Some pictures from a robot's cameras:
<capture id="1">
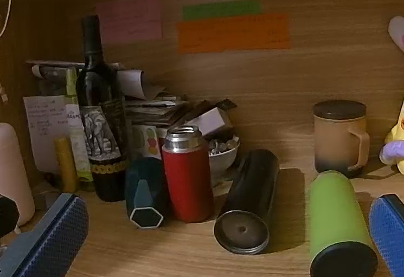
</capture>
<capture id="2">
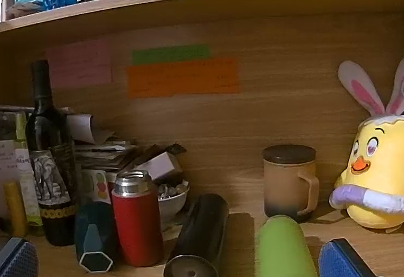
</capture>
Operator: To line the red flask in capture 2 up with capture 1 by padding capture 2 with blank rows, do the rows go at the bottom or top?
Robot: bottom
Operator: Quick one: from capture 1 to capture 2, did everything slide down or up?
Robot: down
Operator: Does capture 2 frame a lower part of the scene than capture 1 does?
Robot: no
